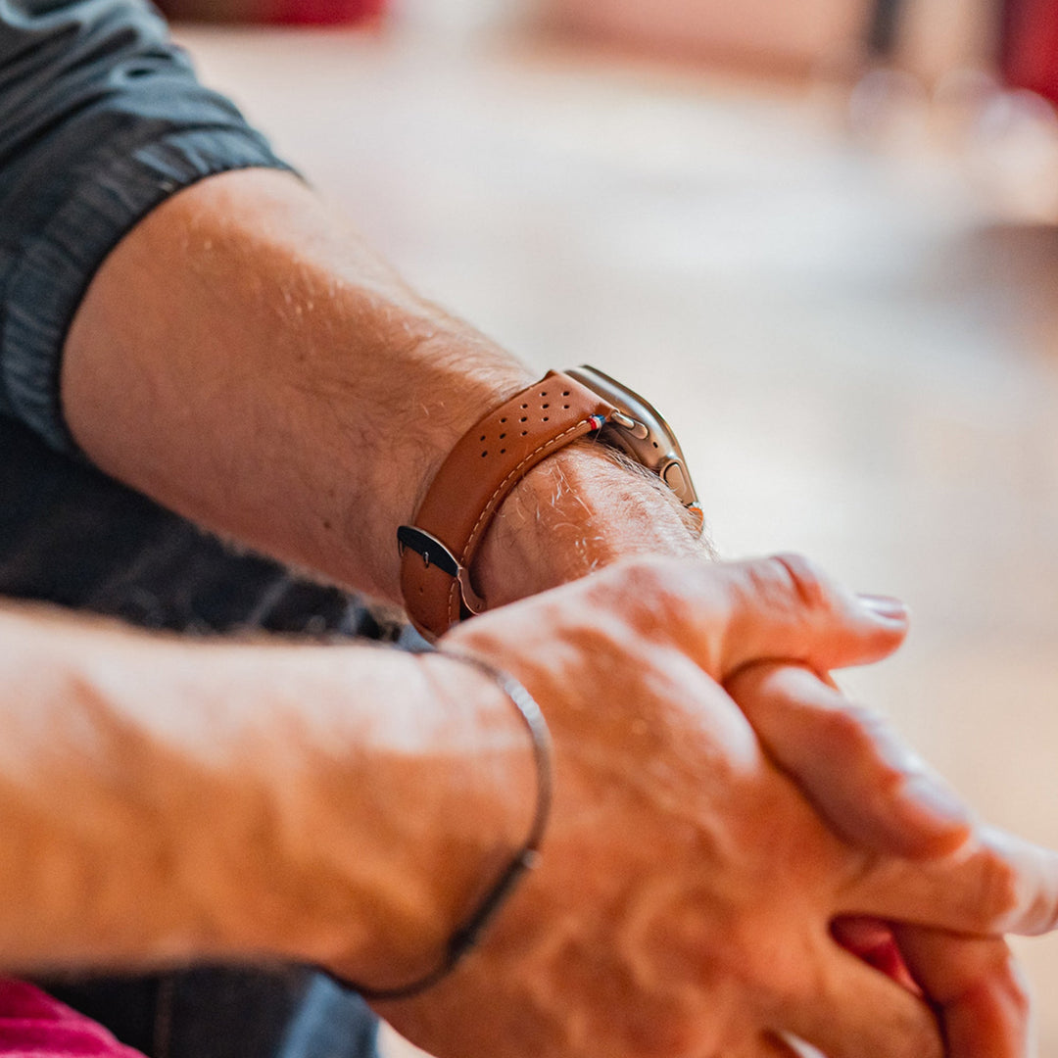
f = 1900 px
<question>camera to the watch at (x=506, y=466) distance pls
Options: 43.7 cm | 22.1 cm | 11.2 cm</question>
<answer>43.7 cm</answer>
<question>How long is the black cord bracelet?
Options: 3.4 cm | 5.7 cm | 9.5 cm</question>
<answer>5.7 cm</answer>
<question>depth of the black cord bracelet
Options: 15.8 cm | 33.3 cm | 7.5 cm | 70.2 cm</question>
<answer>33.3 cm</answer>
